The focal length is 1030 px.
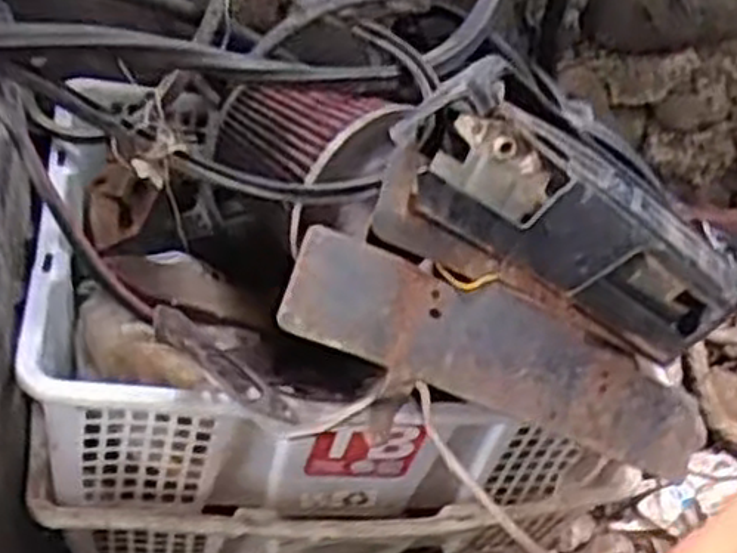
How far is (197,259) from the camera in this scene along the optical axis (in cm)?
78.1

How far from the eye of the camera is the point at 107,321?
0.74 metres

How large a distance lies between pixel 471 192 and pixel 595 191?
3.31 inches

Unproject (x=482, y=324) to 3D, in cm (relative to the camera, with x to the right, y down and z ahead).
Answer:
(7.9, 3.3, 70.2)

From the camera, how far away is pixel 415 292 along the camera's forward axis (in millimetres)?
683

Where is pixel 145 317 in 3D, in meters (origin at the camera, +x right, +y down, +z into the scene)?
(-0.149, 0.029, 0.718)

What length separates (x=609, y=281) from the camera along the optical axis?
0.72 metres

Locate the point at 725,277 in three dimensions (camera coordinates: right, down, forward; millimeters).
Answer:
(253, 1, 710)

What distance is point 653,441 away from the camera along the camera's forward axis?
2.460ft

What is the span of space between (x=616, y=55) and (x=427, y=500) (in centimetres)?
53.1

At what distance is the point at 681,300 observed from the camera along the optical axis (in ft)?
2.43

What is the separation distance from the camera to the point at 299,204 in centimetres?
69.8

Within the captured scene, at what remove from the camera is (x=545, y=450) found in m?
0.81

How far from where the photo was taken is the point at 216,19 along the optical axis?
781 mm
